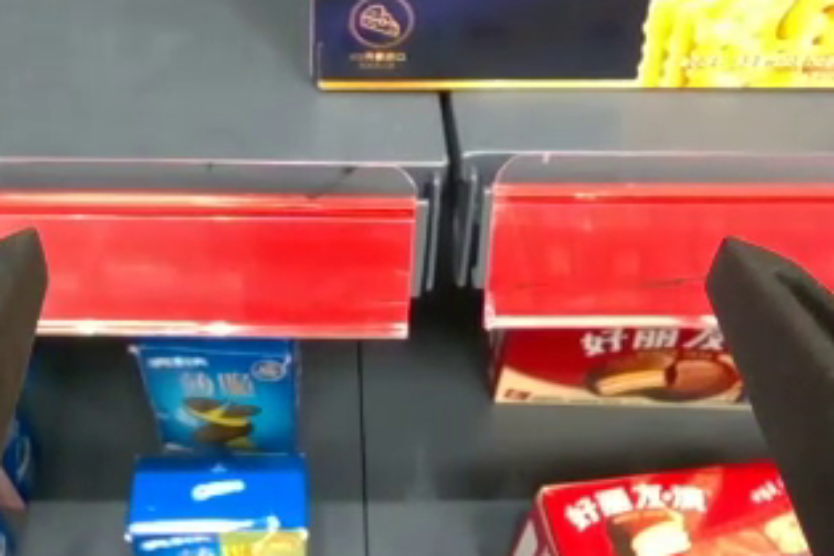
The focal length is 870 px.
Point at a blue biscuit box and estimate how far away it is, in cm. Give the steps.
Pixel: (215, 517)
Edges: (128, 534), (305, 534)
Size in pixels = 305 - 128 = 177 px
True size ≈ 9.6 cm
Depth = focal length · true size / size in pixels = 870 · 9.6 / 177 = 47.2 cm
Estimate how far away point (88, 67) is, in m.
0.256
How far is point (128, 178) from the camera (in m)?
0.233
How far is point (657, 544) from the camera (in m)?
0.484
